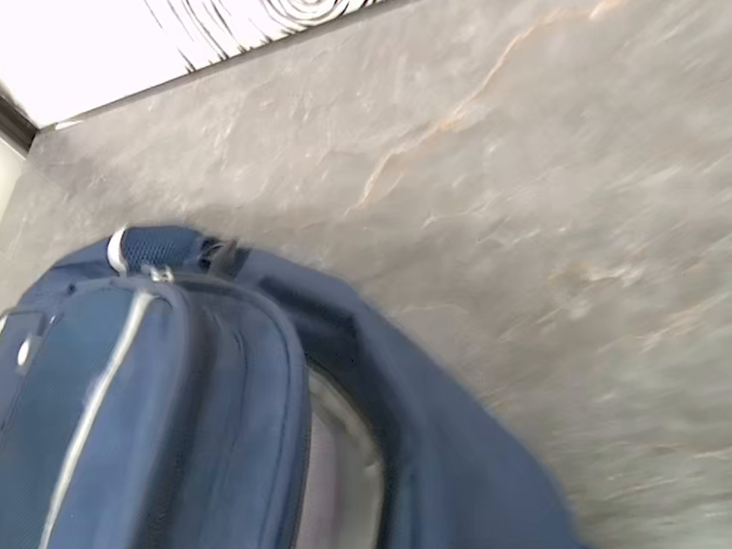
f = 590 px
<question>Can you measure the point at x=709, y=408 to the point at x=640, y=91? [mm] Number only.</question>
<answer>166</answer>
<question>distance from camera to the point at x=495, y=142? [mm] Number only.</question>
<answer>382</answer>
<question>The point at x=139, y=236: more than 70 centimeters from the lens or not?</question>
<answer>nope</answer>
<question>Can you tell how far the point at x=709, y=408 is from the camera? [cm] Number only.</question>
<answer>27.0</answer>
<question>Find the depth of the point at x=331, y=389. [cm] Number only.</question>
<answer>24.3</answer>
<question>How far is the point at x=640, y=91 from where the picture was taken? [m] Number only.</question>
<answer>0.359</answer>
